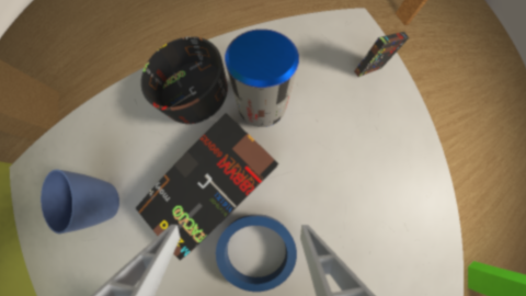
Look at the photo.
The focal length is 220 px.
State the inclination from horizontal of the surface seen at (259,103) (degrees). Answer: 90 degrees
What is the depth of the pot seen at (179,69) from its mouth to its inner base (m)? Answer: 0.056 m
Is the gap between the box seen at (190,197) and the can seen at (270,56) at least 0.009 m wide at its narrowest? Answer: yes
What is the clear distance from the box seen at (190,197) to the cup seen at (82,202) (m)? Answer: 0.051 m
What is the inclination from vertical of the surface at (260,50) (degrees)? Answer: 90 degrees
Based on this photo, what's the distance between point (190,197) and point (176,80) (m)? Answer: 0.180 m
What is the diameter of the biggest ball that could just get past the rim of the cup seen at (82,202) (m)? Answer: 0.074 m
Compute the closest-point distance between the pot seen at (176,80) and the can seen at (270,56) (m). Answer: 0.017 m
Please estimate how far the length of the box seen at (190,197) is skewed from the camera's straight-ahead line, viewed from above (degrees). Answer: 43 degrees
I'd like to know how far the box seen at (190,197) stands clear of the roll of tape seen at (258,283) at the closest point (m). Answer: 0.010 m
